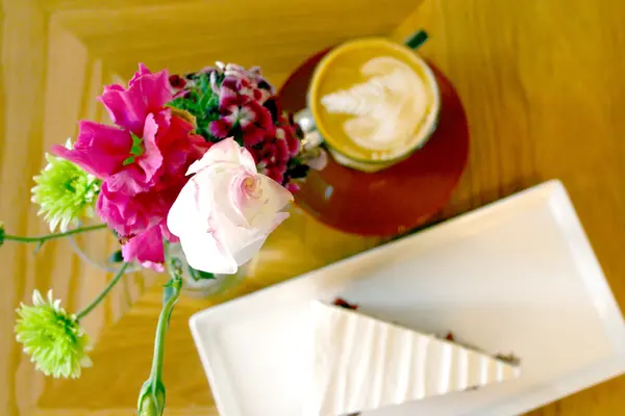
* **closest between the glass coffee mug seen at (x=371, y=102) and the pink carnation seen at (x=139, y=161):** the pink carnation
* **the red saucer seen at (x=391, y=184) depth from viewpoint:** 0.617 metres
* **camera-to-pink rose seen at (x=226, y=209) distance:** 0.390 metres
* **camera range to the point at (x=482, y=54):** 0.628 metres
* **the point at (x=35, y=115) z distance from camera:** 0.636 metres
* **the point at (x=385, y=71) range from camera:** 0.580 metres
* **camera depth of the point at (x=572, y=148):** 0.620 metres
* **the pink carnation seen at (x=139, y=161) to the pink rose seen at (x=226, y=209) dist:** 0.056 metres
